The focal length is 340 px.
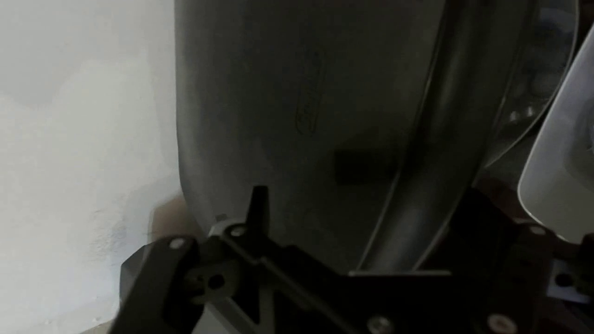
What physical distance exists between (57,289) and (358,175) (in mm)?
477

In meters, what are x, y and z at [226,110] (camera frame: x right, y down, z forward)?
(-0.050, -0.040, 0.235)

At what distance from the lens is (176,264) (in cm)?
9.7

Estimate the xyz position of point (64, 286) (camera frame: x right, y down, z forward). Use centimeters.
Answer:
(-31.2, 15.8, 45.5)

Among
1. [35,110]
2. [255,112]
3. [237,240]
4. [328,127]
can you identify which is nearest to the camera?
[237,240]

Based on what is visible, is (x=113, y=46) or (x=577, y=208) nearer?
(x=113, y=46)

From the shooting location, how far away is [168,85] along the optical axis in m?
0.43

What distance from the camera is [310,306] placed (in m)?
0.08

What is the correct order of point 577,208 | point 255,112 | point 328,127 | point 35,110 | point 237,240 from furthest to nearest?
point 577,208, point 35,110, point 255,112, point 328,127, point 237,240

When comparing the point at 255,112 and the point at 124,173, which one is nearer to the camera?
the point at 255,112

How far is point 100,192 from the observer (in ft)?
1.42

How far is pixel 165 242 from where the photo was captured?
0.11 metres

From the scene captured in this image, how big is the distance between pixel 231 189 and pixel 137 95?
0.776ft

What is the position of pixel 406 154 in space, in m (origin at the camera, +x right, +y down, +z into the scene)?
(0.045, -0.006, 0.143)

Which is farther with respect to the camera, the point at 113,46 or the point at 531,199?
the point at 531,199

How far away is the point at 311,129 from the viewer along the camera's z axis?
0.18m

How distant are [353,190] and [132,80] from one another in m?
0.34

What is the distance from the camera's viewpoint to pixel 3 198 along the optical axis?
14.56 inches

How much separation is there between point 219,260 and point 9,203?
0.40m

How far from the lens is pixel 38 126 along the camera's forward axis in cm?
36.3

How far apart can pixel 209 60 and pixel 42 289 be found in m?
0.41

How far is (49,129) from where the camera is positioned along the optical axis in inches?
14.57

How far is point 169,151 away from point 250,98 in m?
0.30
